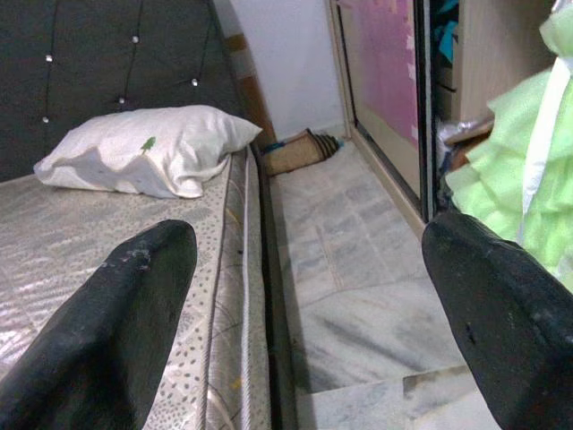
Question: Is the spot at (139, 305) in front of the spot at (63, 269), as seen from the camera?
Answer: Yes

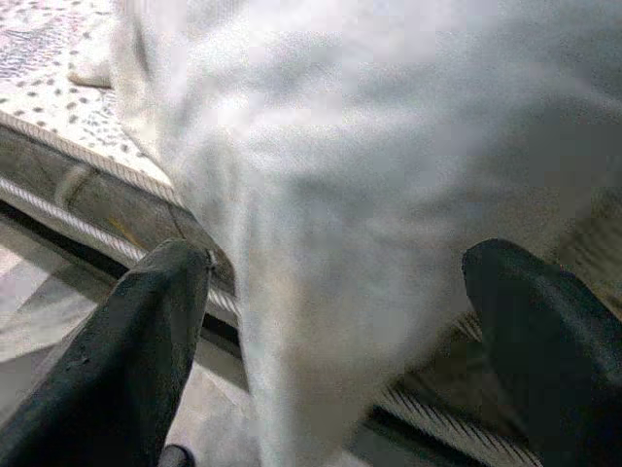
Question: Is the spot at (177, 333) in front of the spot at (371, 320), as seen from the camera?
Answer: Yes

